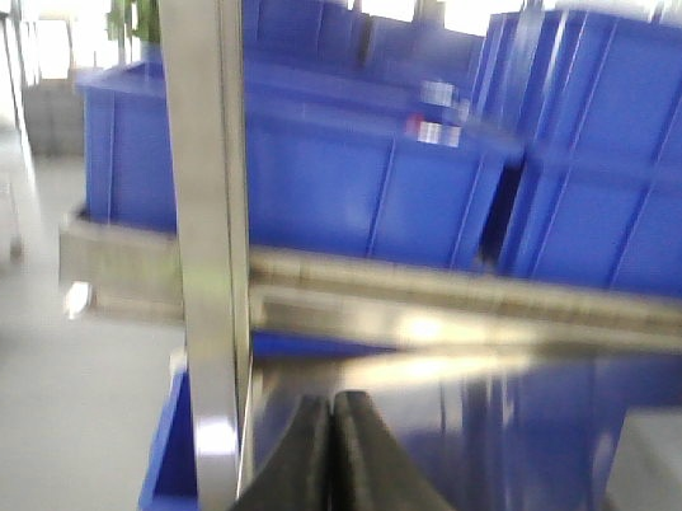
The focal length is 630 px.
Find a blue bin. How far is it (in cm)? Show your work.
Location: (603, 223)
Opposite edges: (622, 289), (638, 167)
Size in the image = √((638 - 622)² + (289 - 167)²) = 123 px
True size ≈ 14.9 cm
Depth = focal length · true size / size in the image = 630 · 14.9 / 123 = 76.3 cm
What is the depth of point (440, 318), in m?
0.68
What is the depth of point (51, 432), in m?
1.72
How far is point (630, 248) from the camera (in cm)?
74.0
